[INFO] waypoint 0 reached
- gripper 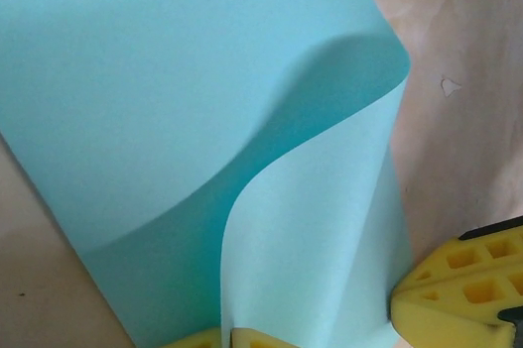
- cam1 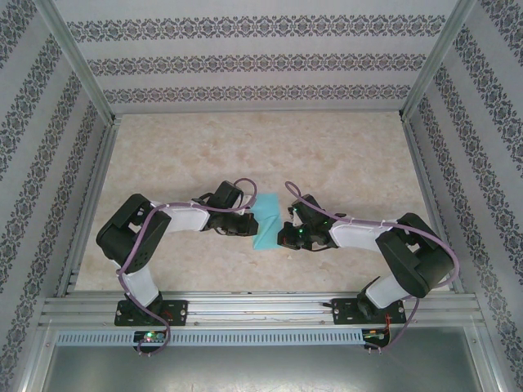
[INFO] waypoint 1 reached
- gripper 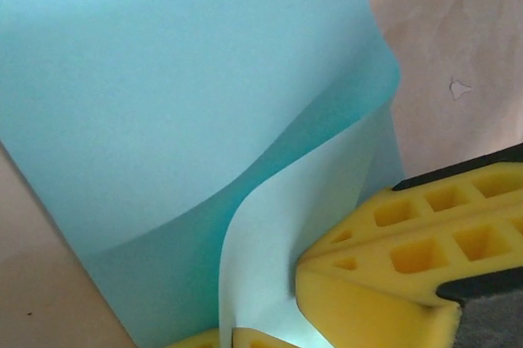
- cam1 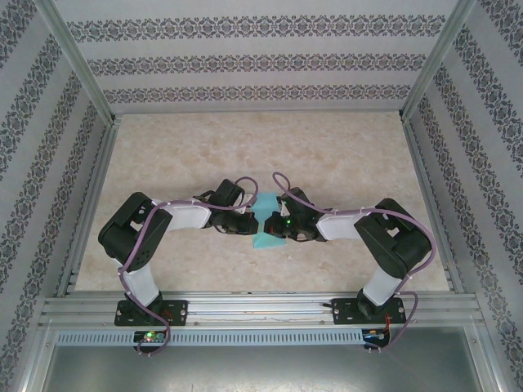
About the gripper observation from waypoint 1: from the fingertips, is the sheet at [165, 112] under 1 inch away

Nope

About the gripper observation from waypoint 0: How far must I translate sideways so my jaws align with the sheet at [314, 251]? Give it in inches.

right 0.9

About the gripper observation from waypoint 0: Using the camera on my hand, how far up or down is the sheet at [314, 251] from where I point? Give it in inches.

up 0.5

